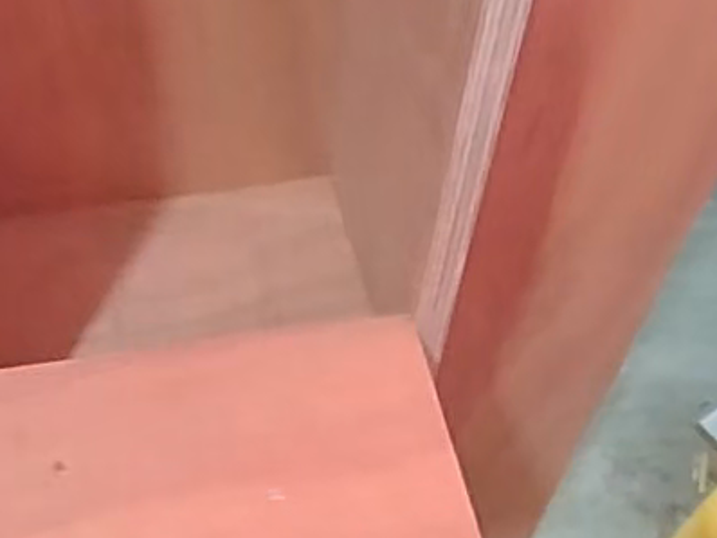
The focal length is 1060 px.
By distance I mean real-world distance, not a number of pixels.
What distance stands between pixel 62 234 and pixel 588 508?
109.4 cm

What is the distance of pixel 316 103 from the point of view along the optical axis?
2.027ft

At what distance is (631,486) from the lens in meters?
1.570

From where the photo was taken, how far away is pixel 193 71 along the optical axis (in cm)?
58.3

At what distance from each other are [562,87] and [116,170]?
27.1 cm

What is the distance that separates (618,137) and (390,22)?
20.3 centimetres

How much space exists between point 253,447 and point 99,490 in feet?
0.239

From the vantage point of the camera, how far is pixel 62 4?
0.530 metres

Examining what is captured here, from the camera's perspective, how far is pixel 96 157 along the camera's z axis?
23.82 inches

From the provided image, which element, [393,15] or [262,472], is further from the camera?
[393,15]

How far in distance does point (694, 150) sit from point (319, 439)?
0.380 m

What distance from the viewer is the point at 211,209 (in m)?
0.640

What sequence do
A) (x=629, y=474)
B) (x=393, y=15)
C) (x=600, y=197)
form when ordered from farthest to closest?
1. (x=629, y=474)
2. (x=600, y=197)
3. (x=393, y=15)

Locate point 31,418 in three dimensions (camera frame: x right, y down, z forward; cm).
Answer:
(-14.9, 6.8, 46.7)

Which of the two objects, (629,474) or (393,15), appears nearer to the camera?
(393,15)

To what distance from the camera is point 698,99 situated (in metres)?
0.697

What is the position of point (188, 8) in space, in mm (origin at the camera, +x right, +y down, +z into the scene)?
(-88, -132, 552)

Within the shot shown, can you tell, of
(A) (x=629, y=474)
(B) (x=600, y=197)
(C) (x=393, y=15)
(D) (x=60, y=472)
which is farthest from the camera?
(A) (x=629, y=474)

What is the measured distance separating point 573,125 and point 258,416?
1.019ft

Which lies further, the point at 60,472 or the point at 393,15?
the point at 393,15

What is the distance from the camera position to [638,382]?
1.658 metres

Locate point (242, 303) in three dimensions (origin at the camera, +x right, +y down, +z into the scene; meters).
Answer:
(-0.068, 0.020, 0.614)

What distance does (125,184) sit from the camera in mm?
629
